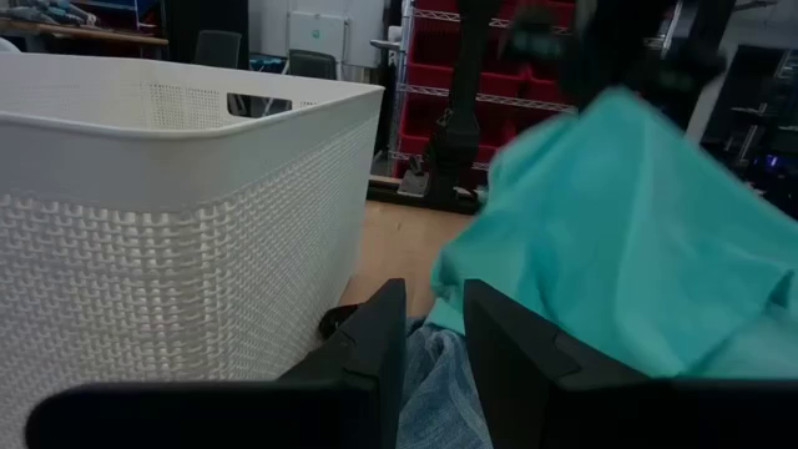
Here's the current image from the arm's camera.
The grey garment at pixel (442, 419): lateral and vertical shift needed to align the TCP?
1.5 centimeters right, 15.1 centimeters down

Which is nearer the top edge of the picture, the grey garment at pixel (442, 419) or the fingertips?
The fingertips

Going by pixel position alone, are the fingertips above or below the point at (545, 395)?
Above

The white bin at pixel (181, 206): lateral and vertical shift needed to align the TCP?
7.3 centimeters left, 2.2 centimeters up

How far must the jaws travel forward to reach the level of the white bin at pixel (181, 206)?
Roughly 1.3 centimeters

